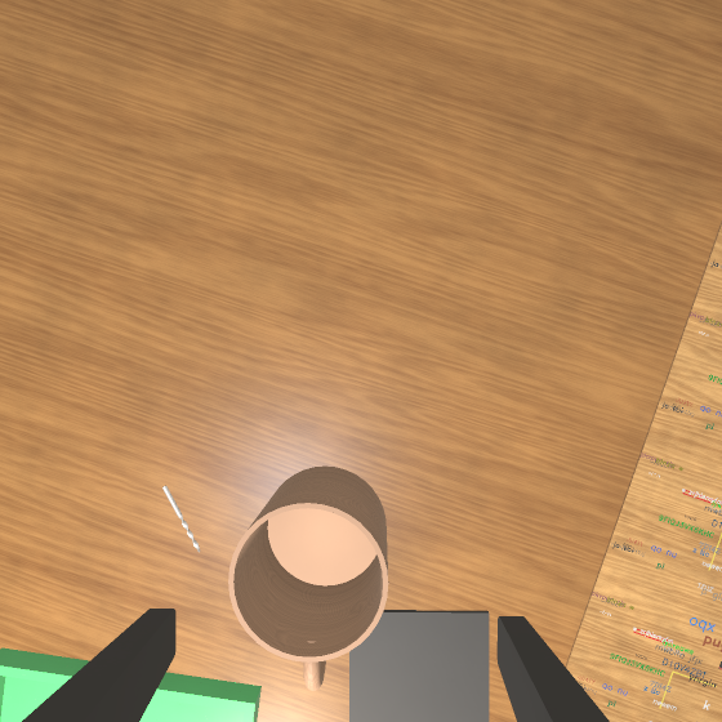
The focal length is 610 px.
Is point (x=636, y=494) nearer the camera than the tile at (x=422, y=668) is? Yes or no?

no

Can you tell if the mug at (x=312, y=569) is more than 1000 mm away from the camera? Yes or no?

no

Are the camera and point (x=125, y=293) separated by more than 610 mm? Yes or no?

no

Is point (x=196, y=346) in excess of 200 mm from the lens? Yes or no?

yes

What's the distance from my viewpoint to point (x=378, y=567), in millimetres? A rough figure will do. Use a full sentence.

In this image, the depth of point (x=378, y=567) is roughly 410 mm.

